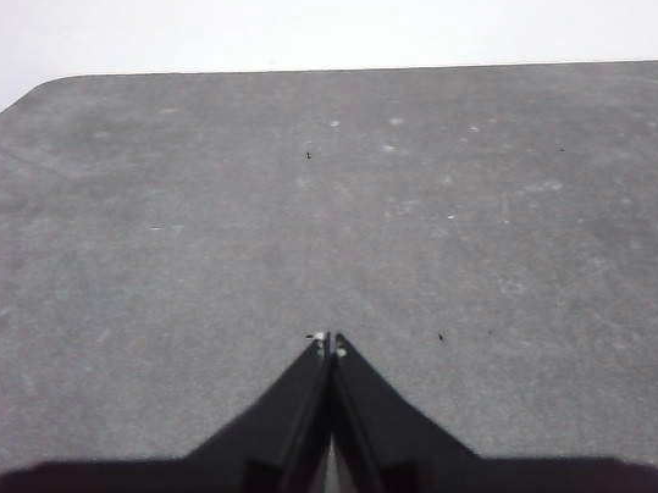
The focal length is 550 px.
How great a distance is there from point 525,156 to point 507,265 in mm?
184

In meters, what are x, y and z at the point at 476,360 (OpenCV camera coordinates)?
(0.078, 0.060, 0.294)

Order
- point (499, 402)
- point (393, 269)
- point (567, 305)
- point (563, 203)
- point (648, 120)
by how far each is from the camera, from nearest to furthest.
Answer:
point (499, 402), point (567, 305), point (393, 269), point (563, 203), point (648, 120)

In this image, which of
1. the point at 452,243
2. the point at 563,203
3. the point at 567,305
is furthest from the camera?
the point at 563,203

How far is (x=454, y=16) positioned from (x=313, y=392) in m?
0.73

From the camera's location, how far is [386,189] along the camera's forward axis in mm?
460

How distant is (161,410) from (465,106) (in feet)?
1.59

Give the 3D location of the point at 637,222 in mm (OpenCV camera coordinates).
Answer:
(226, -17, 408)

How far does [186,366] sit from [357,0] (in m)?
0.57

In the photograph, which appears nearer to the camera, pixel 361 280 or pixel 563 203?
pixel 361 280

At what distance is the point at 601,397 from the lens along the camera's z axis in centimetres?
27.2

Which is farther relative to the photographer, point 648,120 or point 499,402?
point 648,120

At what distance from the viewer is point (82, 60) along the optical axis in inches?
29.03

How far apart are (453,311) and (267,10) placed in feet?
1.76

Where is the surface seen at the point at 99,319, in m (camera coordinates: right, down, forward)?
(-0.135, 0.043, 0.329)

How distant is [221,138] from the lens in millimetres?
559

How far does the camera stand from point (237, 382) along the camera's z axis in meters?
0.28

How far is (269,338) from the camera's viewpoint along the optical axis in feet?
1.02

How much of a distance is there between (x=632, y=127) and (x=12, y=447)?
58.6 centimetres

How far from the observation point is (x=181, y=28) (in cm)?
72.1

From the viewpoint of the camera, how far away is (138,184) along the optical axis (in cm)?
47.5

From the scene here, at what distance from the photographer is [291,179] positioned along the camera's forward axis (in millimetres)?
478

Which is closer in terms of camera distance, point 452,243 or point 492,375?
point 492,375
